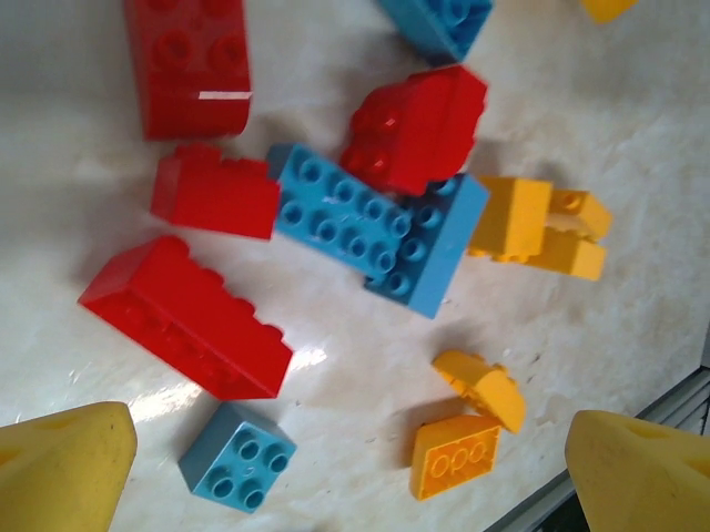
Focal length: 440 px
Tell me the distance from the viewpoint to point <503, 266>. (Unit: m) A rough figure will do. 0.27
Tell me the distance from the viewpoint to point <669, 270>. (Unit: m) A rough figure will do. 0.43
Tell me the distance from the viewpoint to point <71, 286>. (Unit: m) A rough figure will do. 0.14
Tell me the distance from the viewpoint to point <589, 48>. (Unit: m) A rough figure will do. 0.27
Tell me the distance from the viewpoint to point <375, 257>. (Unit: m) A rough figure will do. 0.18
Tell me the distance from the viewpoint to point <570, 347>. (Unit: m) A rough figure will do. 0.34
